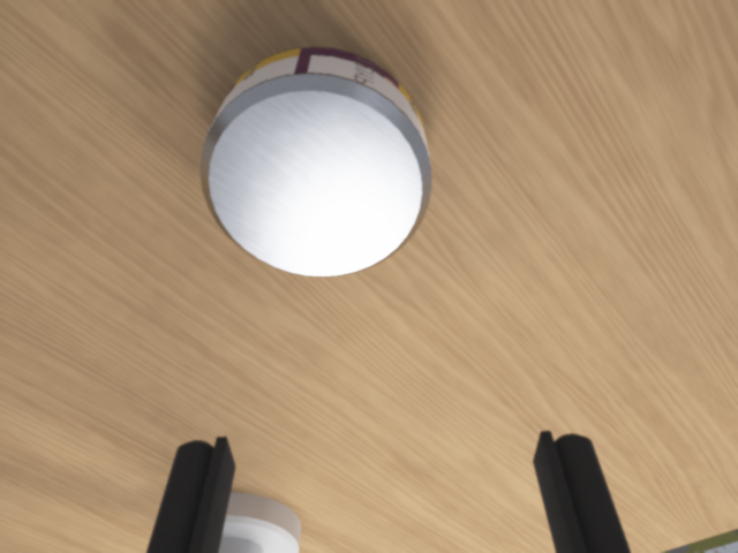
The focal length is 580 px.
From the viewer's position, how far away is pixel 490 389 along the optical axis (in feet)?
1.095

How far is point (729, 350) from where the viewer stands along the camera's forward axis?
31.3cm

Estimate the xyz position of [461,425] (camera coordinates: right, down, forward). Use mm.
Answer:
(57, 92, 355)

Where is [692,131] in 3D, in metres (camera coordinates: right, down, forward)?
(0.130, -0.058, 0.232)

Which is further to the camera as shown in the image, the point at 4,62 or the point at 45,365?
the point at 45,365

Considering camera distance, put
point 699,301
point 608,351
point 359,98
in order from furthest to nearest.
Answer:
1. point 608,351
2. point 699,301
3. point 359,98

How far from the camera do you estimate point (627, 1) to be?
0.201m

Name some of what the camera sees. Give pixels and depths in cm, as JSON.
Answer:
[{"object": "can", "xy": [317, 163], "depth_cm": 20.1}]

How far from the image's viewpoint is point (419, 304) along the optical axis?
11.47 inches

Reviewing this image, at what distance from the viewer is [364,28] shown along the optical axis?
0.206m

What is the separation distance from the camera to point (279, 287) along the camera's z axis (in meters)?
0.284

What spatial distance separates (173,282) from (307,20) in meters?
0.143

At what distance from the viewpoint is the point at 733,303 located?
0.955 feet

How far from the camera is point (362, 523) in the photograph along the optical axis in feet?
1.418

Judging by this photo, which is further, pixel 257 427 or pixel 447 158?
pixel 257 427

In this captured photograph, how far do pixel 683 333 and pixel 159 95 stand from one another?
0.916 feet

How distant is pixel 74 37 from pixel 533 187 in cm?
18.8

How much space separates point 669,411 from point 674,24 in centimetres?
23.4
